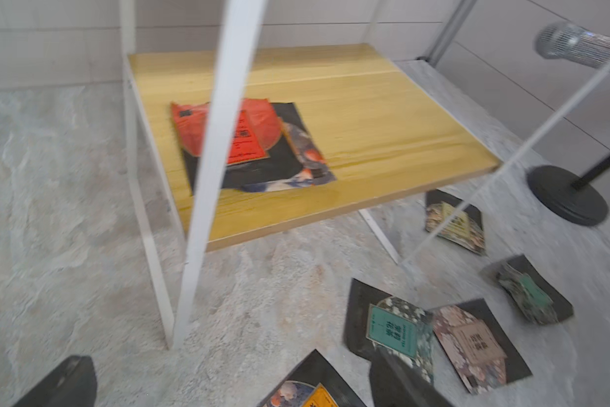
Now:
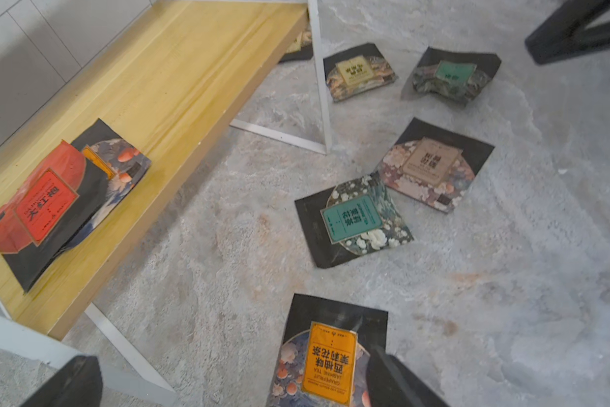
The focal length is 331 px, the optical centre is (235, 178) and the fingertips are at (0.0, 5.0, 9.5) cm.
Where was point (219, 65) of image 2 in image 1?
[411, 148]
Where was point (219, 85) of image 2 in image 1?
[406, 164]
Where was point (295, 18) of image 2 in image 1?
[484, 164]
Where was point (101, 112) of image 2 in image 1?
[294, 98]
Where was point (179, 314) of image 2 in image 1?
[213, 284]
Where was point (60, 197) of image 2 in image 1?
[249, 144]
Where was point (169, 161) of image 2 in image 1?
[345, 190]
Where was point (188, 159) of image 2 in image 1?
[360, 202]
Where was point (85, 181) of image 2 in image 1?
[275, 149]
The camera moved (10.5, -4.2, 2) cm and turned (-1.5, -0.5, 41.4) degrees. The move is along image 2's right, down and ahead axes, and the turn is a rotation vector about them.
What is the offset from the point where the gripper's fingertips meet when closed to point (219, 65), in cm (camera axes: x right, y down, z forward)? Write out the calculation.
Match in image 1: (411, 148)
Lens distortion: small
Corrected for the turn = (411, 148) rotated by (1.5, 0.5, -41.4) degrees = (348, 29)
Disparity in x = 348 − 219 = 129 px
Pixels from centre = 348 − 235 = 113 px
Depth = (focal length × move right − pixels from centre × move ahead) ÷ disparity = (331 × 10.5 − 113 × 2) ÷ 129 = (3475.5 − 226) ÷ 129 = 3249.5 ÷ 129 = 25.2 cm
Right of the camera ≈ -1.2 cm
Down from the camera ≈ -8.0 cm
From the fingertips = (right, down, depth) − fingertips = (-1.2, -8.0, 25.2) − (0.0, 5.0, 9.5) = (-1.2, -13.0, 15.7) cm
If I closed now, would that point be between the fingertips? no
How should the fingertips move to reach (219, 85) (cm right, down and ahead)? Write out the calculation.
Match in image 1: (406, 164)
Lens distortion: small
Corrected for the turn = (406, 164) rotated by (1.5, 0.5, -41.4) degrees = (355, 44)
Disparity in x = 355 − 219 = 136 px
Pixels from centre = 355 − 235 = 120 px
Depth = (focal length × move right − pixels from centre × move ahead) ÷ disparity = (331 × 10.5 − 120 × 2) ÷ 136 = (3475.5 − 240) ÷ 136 = 3235.5 ÷ 136 = 23.8 cm
Right of the camera ≈ -1.2 cm
Down from the camera ≈ -6.2 cm
From the fingertips = (right, down, depth) − fingertips = (-1.2, -6.2, 23.8) − (0.0, 5.0, 9.5) = (-1.2, -11.2, 14.3) cm
If I closed now, would that point be between the fingertips? no
